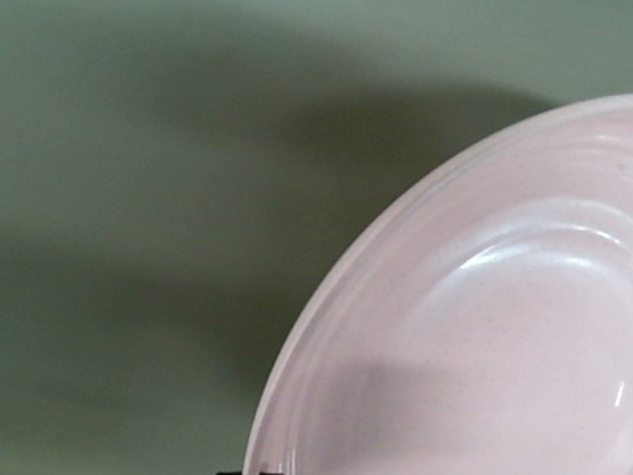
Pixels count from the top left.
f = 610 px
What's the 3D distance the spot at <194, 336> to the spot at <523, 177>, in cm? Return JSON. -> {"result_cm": 19.7}
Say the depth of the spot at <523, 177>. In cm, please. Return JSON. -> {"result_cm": 14.7}
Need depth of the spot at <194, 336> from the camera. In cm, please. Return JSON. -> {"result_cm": 29.8}
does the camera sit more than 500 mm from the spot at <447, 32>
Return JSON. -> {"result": false}
